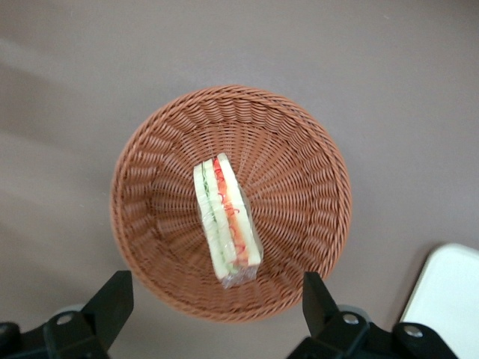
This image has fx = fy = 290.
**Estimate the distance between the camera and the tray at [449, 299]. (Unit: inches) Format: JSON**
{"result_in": 16.7}

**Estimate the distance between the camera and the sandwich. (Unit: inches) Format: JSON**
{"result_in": 12.0}

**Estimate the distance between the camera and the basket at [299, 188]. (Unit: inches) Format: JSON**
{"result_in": 15.4}

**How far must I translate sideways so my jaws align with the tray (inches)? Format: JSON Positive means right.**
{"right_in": 12.5}

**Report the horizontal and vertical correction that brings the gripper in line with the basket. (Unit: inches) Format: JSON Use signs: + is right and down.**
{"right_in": 3.6, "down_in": -0.3}

